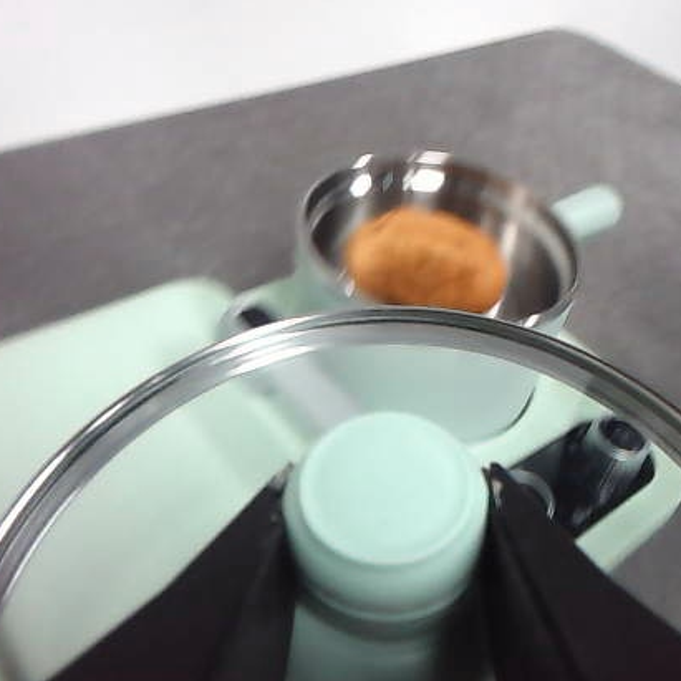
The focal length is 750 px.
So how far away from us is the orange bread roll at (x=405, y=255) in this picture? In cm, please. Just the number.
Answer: 41.5
